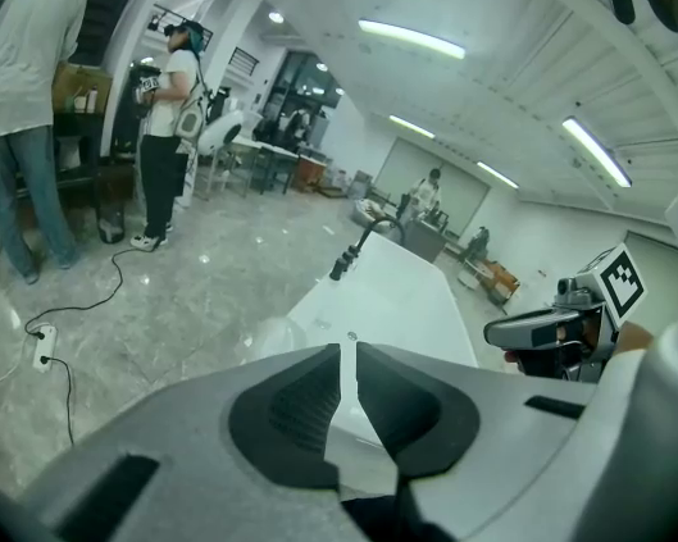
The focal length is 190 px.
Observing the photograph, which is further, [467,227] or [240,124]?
[467,227]

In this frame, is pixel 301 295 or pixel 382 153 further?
pixel 382 153

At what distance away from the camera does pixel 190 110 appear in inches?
29.52

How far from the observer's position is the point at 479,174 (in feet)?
14.436

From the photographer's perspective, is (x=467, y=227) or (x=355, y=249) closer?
(x=355, y=249)

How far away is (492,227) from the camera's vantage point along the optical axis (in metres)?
4.724

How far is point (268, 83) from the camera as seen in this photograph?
5.515 m

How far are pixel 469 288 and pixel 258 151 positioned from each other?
4519 mm

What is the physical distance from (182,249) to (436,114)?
4854 mm

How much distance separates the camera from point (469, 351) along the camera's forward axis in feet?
2.454

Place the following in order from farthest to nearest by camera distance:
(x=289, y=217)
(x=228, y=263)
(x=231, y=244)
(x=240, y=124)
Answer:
1. (x=289, y=217)
2. (x=231, y=244)
3. (x=228, y=263)
4. (x=240, y=124)

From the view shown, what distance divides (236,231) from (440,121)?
4594mm

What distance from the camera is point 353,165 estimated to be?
18.161 ft

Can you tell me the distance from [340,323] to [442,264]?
3806 millimetres

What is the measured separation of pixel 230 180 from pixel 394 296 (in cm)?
247.3

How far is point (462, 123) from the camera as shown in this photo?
2849 millimetres

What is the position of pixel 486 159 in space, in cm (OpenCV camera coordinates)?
(377.3, -275.3, 372.1)

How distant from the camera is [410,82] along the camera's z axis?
234.5cm

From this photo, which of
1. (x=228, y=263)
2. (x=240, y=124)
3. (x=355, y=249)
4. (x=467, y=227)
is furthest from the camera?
(x=467, y=227)

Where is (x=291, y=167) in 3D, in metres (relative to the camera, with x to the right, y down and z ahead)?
(-0.902, -1.938, 3.277)

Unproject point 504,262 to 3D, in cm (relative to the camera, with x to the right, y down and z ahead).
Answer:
(460.3, -14.5, 444.3)

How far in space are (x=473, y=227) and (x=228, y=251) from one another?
615.2 centimetres

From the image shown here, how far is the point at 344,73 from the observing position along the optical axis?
2.833 m
